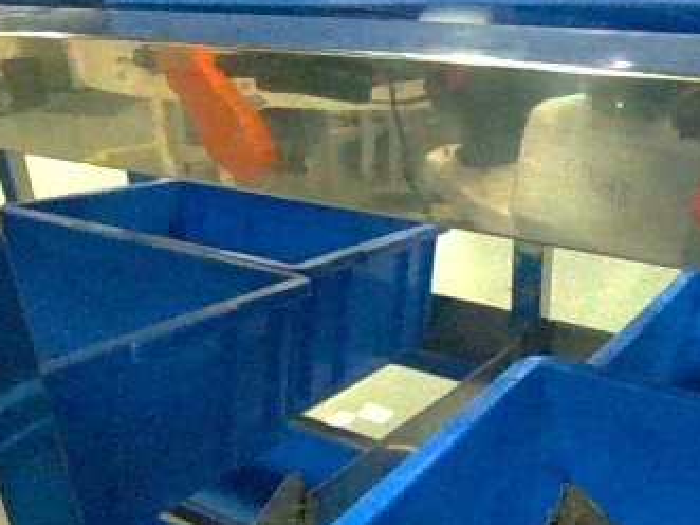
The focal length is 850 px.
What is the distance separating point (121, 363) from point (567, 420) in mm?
320

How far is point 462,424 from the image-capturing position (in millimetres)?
503

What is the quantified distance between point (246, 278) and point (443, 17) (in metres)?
0.613

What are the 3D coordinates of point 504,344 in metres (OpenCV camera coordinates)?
(0.197, 0.105, 1.083)

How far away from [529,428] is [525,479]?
4.3cm

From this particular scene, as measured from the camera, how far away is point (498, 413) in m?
0.540

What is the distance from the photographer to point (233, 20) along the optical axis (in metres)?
0.234

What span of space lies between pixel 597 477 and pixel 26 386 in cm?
39.1

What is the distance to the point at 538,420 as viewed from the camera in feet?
1.948

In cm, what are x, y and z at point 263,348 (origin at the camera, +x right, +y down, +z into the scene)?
(-8.0, 8.0, 78.0)

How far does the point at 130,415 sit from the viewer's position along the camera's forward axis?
635mm

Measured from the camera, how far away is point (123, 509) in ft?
2.137

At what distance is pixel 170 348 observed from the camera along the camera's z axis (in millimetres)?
658

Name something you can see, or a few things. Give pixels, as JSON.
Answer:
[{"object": "shelf", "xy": [402, 96]}]

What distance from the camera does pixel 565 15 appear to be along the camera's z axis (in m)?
0.219
